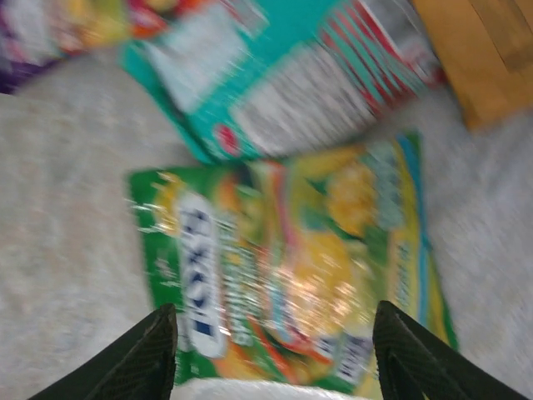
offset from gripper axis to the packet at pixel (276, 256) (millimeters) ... 1 to the right / 22 down
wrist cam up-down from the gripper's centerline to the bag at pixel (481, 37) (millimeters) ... 75 up
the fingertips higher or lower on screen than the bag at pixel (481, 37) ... lower
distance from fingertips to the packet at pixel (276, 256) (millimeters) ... 66
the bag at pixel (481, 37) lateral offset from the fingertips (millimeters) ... 86 to the right
